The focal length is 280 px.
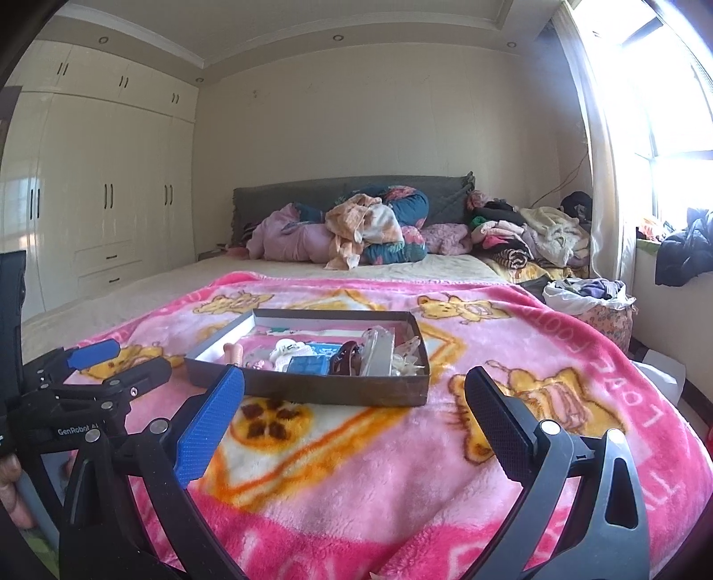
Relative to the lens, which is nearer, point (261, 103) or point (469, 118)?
point (469, 118)

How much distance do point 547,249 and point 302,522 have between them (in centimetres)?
180.0

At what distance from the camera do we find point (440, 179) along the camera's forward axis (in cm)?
209.1

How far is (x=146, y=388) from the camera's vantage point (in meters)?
0.124

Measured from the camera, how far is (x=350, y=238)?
1349mm

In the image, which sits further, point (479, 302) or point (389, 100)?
point (389, 100)

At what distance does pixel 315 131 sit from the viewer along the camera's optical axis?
2275 millimetres

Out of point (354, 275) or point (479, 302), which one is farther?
point (354, 275)

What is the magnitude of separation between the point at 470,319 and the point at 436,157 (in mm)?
2110

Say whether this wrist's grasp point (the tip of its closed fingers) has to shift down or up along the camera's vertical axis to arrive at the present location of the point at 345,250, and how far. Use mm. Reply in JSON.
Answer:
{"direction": "up", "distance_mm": 243}

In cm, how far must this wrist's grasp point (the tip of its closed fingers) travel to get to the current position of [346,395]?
16.7

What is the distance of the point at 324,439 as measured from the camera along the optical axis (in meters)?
0.232

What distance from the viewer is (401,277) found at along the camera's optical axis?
1.044 m

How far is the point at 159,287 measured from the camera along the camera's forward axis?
1003 millimetres

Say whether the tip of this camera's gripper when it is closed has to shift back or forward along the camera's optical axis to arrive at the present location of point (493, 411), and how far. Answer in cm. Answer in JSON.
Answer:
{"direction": "back", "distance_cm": 4.5}

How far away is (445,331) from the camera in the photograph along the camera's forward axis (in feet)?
1.560

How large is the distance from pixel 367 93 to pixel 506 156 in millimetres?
1421

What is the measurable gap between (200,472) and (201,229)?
10.642ft

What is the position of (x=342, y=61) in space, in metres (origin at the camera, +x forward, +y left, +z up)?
(2.028, 0.117, 2.332)

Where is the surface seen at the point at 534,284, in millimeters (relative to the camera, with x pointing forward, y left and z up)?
(1377, -1072, 47)

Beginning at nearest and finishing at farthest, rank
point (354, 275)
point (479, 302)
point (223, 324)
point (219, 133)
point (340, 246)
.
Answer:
point (223, 324) < point (479, 302) < point (354, 275) < point (340, 246) < point (219, 133)

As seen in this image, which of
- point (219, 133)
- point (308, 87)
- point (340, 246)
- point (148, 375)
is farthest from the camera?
point (219, 133)

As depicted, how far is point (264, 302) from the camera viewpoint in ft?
2.236

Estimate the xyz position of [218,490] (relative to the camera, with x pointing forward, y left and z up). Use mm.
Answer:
(160, 112, -163)

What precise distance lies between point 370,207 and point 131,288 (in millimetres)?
1289

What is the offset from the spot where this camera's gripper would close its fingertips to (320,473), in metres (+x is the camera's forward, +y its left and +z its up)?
(0.063, 0.029, -0.115)

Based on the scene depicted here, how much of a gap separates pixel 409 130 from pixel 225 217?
2.046 meters
